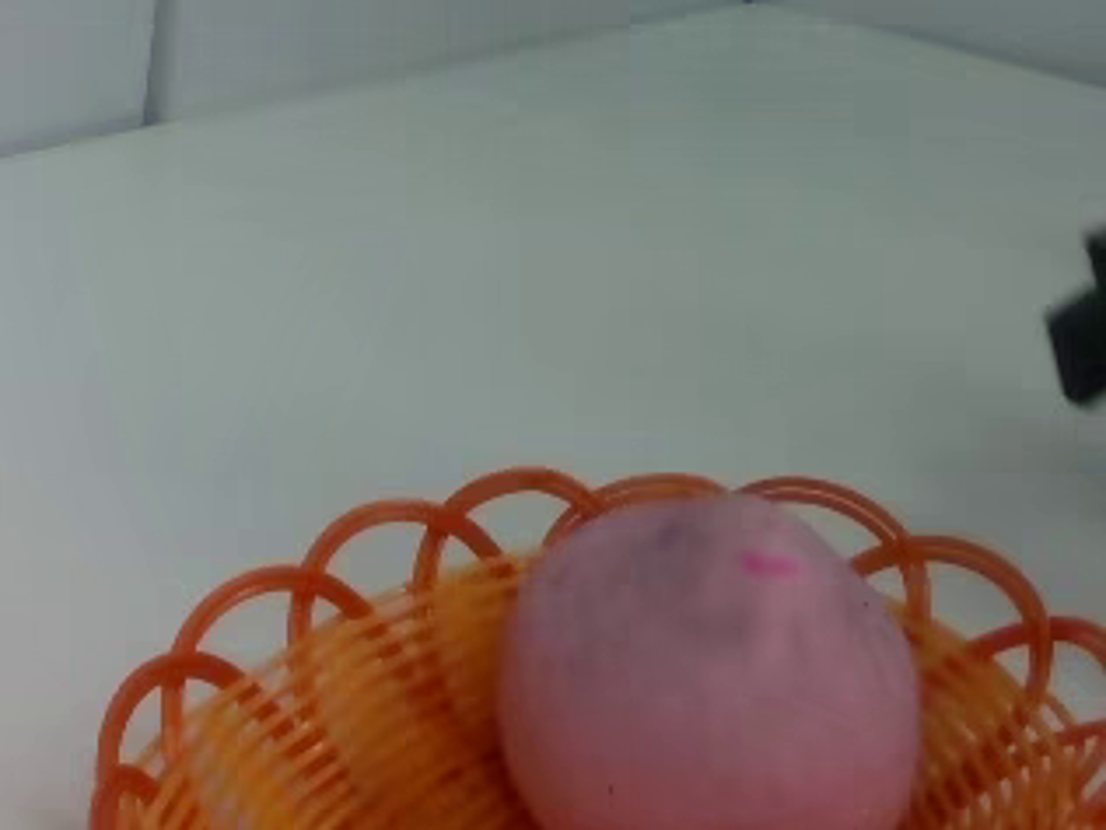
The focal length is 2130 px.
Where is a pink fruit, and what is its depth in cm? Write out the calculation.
Pixel: (705, 681)
Edge pixels: (502, 703), (918, 703)
Apparent size = 918 - 502 = 416 px
Physical size ≈ 6.1 cm
Distance from the camera = focal length · physical size / apparent size = 2130 · 6.1 / 416 = 31.2 cm
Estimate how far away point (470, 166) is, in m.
0.66
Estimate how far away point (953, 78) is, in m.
0.84
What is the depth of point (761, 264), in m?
0.61
